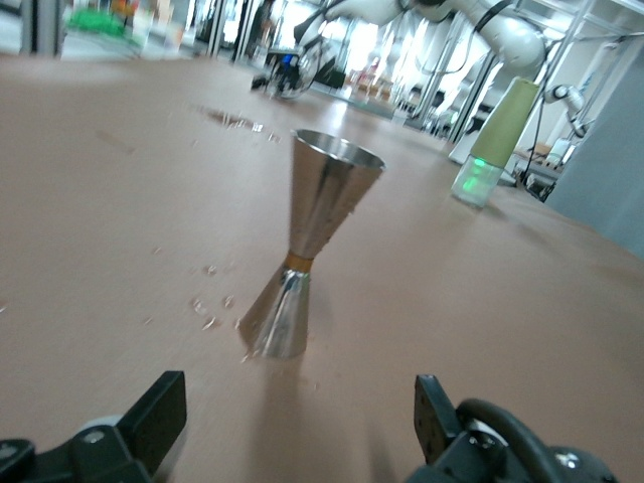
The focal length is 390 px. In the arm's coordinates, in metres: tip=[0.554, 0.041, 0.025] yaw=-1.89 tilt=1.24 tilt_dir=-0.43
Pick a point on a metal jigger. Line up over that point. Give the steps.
Metal jigger: at (334, 171)
Going straight down, the gripper lands at: (284, 434)
Gap right in the image ≈ -0.012 m, ignoring height (the point only appears right of the landing spot because of the viewpoint)
Gap up in the image ≈ 0.045 m
Image right, in the arm's axes = (cos(yaw), sin(yaw)) = (cos(-1.89), sin(-1.89)) = (-0.314, -0.949)
Image up, in the arm's axes = (-sin(yaw), cos(yaw)) = (0.949, -0.314)
Move = gap right × image right + gap up × image up = -0.012 × (-0.314, -0.949) + 0.045 × (0.949, -0.314) = (0.046, -0.003) m
Goal = tip + move = (0.554, 0.041) + (0.046, -0.003) = (0.600, 0.038) m
Distance to move = √(0.046² + (-0.003)²) = 0.046 m
Lined up before moving (within 0.02 m)? 0.046 ≥ 0.02, so no
